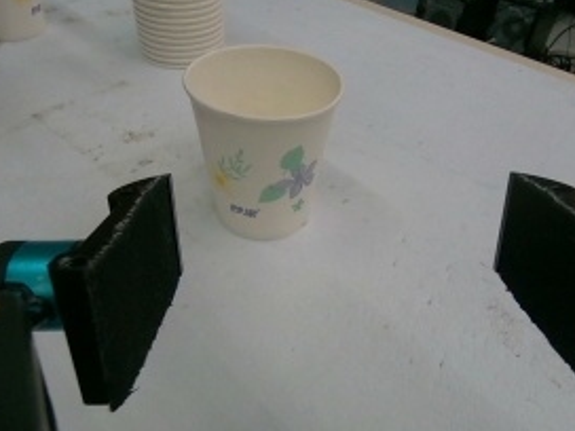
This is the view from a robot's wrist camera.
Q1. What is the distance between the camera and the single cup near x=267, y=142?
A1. 19.9 cm, roughly.

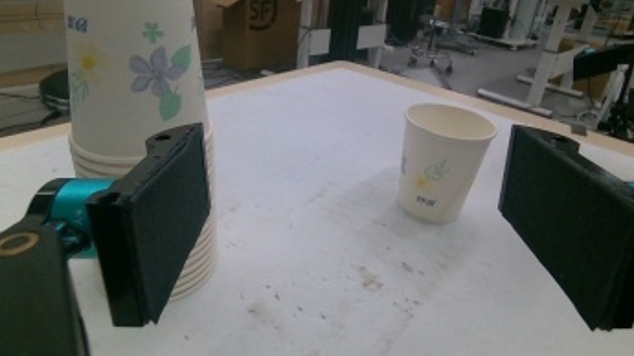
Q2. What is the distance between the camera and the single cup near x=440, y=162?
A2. 29.4 cm, roughly.

